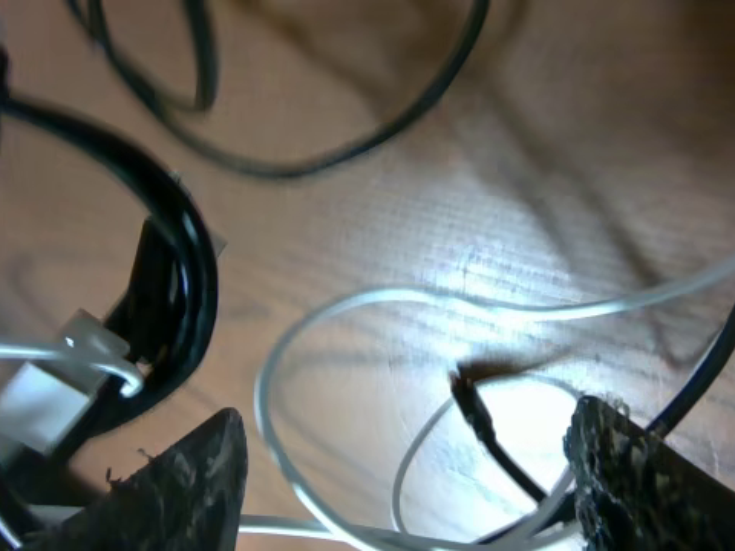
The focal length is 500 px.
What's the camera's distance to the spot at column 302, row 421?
24 cm
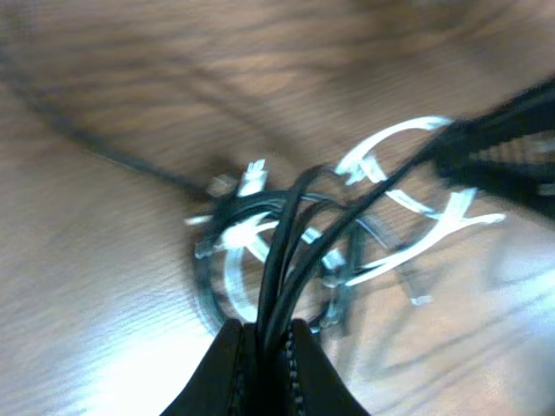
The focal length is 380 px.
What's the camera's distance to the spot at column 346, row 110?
31 cm
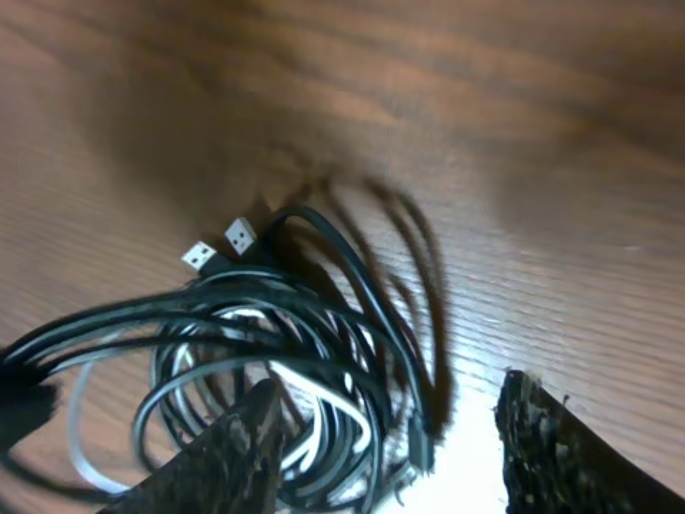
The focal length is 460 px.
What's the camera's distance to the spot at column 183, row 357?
20 cm
